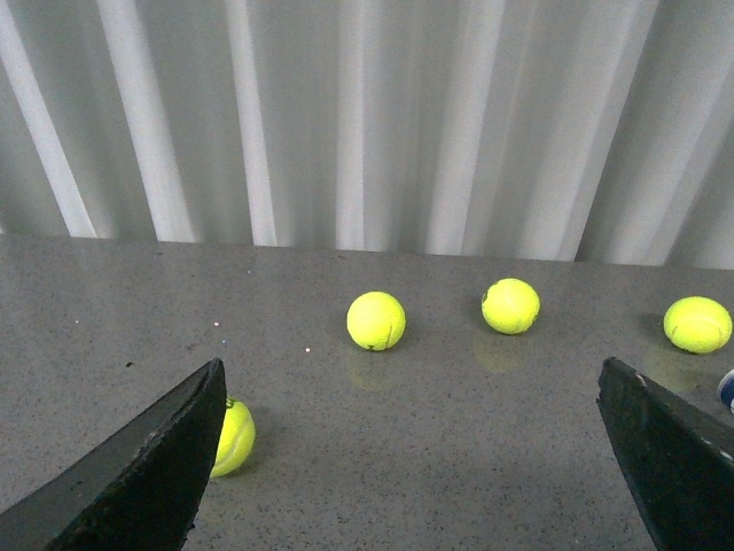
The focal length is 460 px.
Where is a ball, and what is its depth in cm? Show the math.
Location: (696, 324)
Edges: (697, 296), (697, 352)
Size in the image = 352 - 296 = 56 px
Actual size ≈ 6.9 cm
Depth = focal length · actual size / size in the image = 460 · 6.9 / 56 = 56.7 cm
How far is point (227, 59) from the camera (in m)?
0.605
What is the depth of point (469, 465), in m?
0.409
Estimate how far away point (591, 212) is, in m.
0.725
